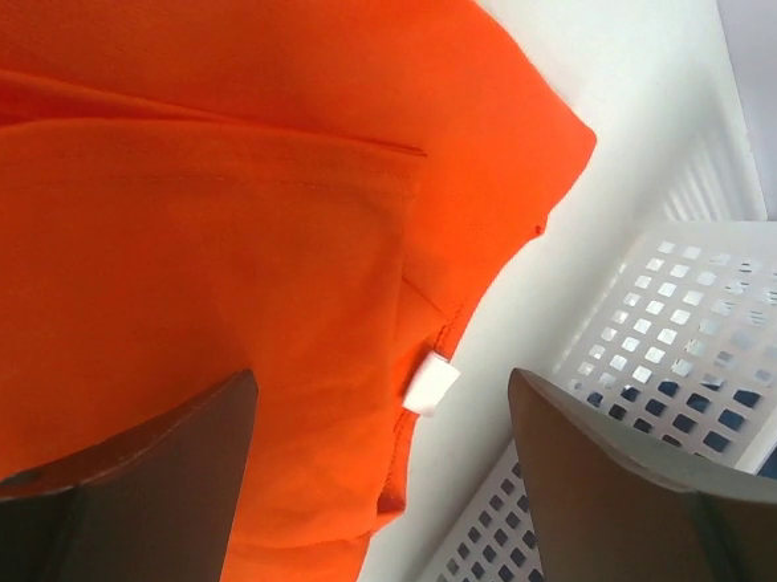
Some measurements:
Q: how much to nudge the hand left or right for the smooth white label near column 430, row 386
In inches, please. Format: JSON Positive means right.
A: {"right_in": 0.9}
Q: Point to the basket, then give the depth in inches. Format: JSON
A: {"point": [672, 345], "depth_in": 9.3}
